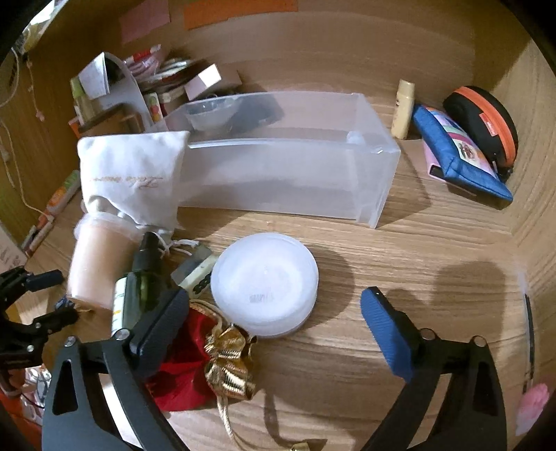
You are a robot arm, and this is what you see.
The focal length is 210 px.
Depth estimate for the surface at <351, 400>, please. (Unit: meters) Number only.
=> 0.091
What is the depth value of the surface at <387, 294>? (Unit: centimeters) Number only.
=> 13.5
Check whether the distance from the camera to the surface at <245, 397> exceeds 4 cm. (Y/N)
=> Y
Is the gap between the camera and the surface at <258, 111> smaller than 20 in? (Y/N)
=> Y
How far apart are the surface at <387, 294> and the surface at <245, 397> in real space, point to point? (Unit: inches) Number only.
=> 4.5
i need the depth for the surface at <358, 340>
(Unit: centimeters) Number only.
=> 11.7
